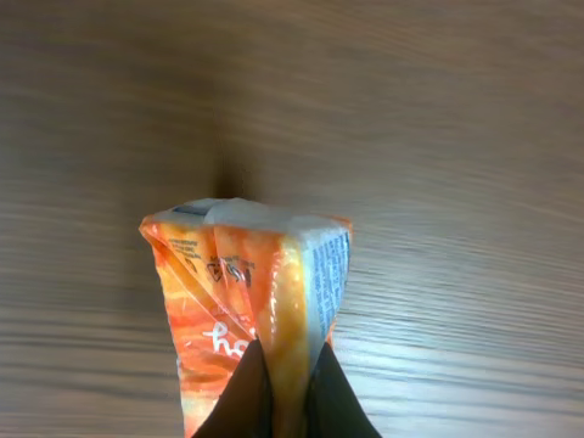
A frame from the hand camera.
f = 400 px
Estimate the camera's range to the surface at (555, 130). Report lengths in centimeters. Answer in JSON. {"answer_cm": 14.2}
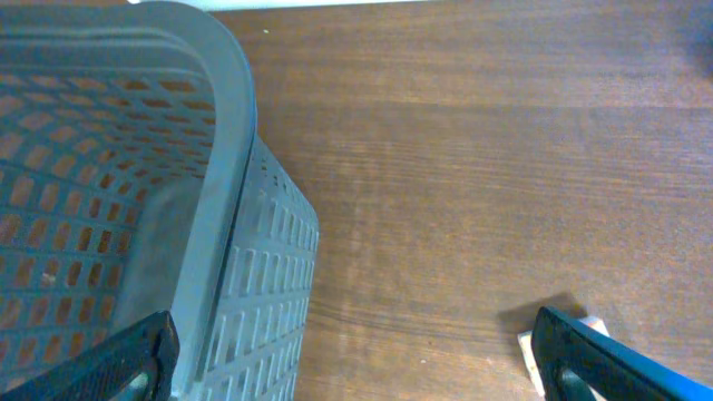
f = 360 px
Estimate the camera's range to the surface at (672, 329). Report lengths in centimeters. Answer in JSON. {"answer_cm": 34.0}
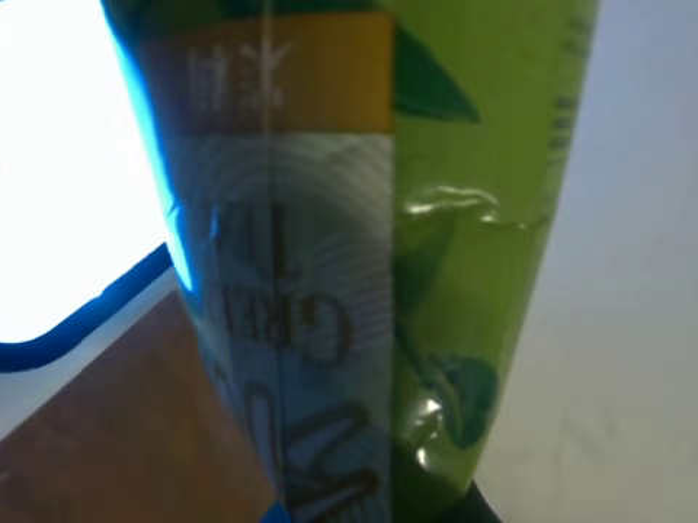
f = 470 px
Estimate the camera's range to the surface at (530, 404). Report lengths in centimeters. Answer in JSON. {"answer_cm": 25.8}
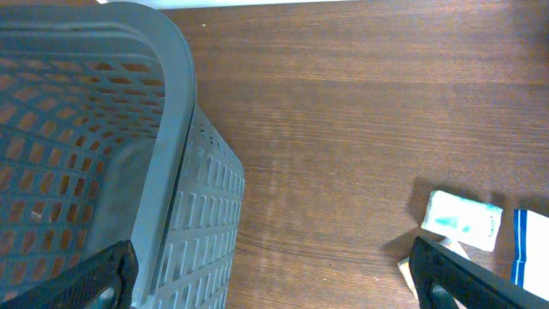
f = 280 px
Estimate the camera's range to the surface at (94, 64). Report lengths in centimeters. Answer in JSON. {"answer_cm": 23.6}
